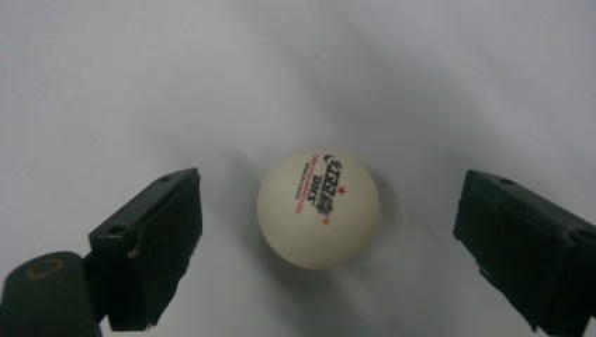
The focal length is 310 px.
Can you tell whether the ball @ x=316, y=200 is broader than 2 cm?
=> Yep.
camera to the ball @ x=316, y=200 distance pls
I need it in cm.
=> 8.3
